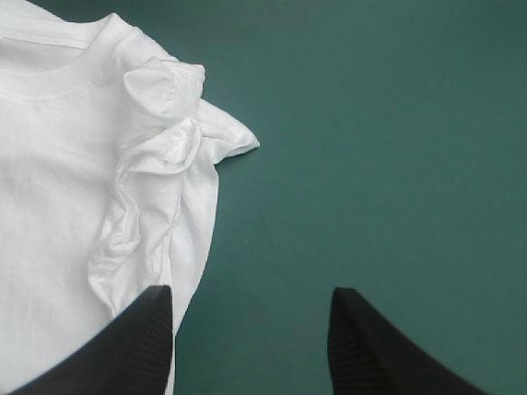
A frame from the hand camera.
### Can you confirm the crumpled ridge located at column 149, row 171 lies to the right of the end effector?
no

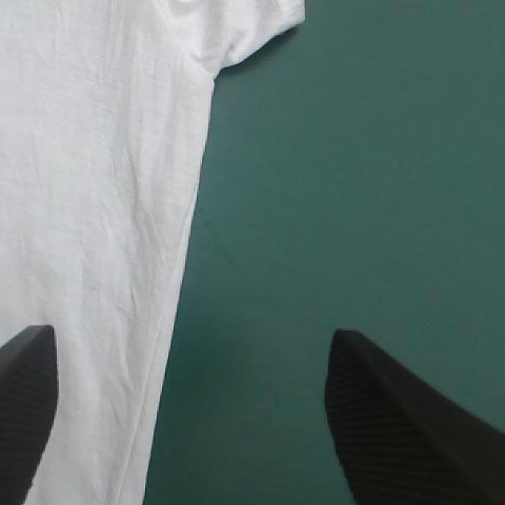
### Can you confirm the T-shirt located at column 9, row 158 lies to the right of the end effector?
no

